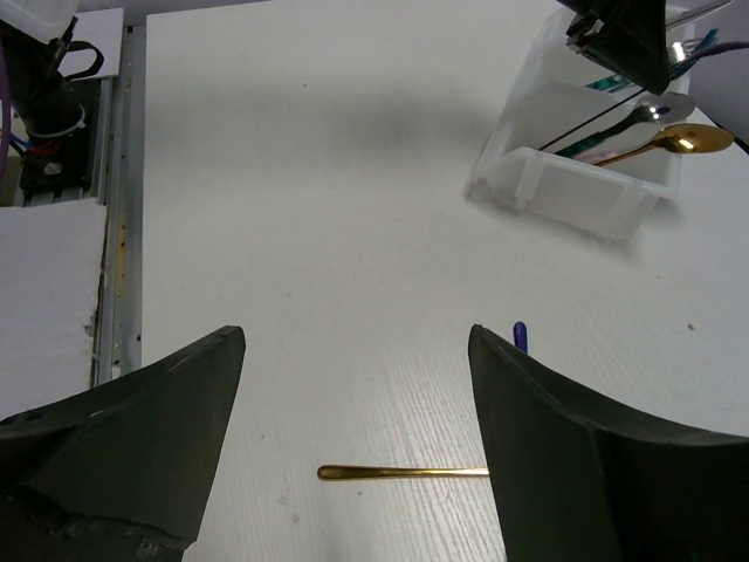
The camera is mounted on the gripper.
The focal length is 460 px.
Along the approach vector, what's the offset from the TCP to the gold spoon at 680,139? Roughly 0.300m
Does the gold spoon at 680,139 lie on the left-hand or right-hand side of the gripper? Right
